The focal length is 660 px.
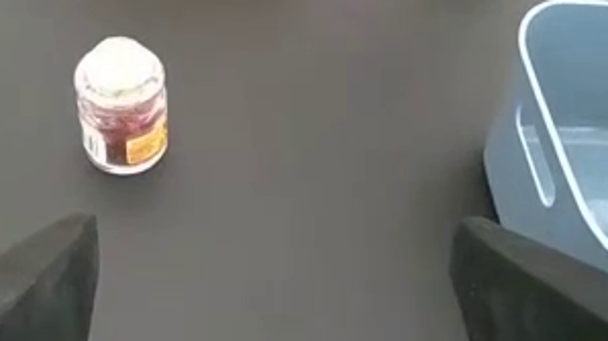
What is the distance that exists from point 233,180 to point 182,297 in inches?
2.53

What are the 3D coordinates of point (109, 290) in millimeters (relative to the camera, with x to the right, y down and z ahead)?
(-83, 51, 275)

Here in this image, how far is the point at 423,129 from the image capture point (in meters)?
0.36

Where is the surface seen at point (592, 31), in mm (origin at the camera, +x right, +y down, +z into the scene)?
(131, -64, 317)

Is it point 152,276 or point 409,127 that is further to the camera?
point 409,127

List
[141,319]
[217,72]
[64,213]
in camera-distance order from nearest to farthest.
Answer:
[141,319] → [64,213] → [217,72]

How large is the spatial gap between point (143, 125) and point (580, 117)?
226 millimetres

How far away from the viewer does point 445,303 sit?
0.30 m

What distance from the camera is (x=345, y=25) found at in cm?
39.3

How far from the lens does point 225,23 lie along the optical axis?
1.238 ft

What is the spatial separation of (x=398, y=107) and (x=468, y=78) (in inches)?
1.95

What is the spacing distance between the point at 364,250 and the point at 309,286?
1.29 inches

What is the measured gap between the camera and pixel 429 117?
1.186 feet

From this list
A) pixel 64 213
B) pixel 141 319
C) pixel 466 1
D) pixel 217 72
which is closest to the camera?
pixel 141 319

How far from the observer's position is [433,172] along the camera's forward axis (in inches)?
13.44

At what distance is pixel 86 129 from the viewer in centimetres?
29.0

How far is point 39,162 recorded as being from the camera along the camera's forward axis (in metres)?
0.30

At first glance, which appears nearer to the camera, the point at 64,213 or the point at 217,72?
the point at 64,213

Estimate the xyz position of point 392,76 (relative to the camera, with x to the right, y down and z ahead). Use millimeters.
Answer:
(48, -53, 375)

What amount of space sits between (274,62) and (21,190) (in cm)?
15.3

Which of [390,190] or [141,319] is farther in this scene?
[390,190]

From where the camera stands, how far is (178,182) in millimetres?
312

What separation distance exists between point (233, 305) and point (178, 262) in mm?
31
